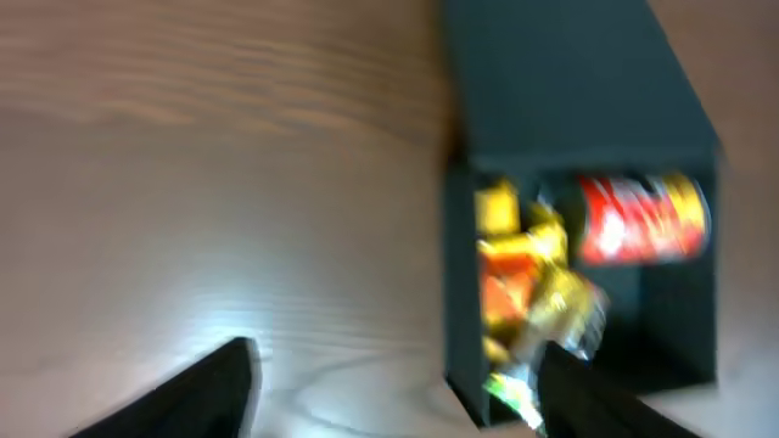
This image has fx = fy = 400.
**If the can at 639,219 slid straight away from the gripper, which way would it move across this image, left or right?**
right

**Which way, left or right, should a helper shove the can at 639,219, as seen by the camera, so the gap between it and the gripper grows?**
right

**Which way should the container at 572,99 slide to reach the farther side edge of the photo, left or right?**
left

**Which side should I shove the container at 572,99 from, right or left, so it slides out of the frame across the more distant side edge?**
right

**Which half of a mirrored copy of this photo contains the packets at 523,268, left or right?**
left

